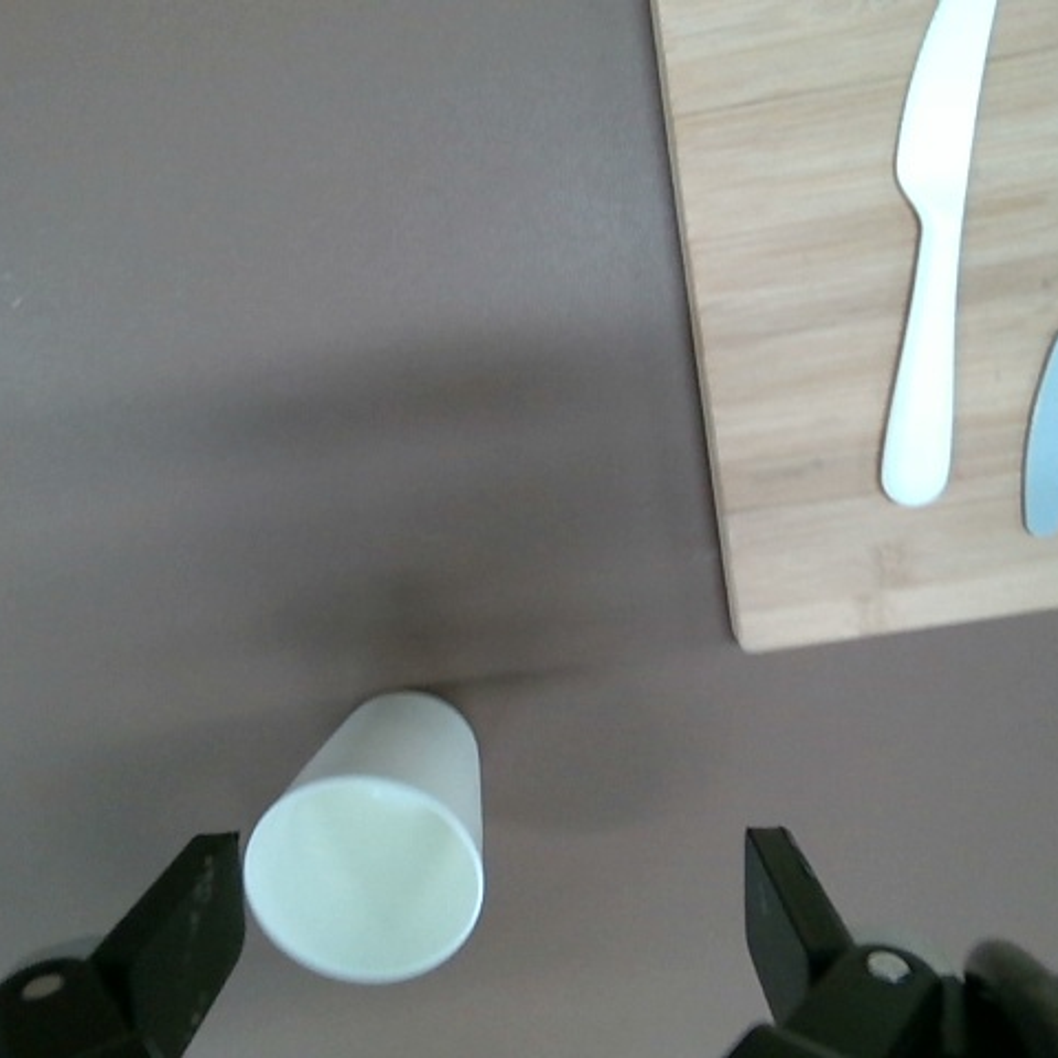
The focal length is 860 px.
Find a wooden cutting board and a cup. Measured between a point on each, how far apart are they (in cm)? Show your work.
Wooden cutting board: pixel (787, 89), depth ≈ 26.6 cm
Cup: pixel (364, 869), depth ≈ 31.6 cm
Offset across the image ≈ 30.2 cm
Depth offset = 31.6 - 26.6 = 5.0 cm
Total distance = √(offset across the image² + depth offset²) = √(30.2² + 5.0²) = 30.6 cm
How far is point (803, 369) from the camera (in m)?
0.289
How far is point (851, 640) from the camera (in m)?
0.328
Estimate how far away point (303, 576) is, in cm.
32.8
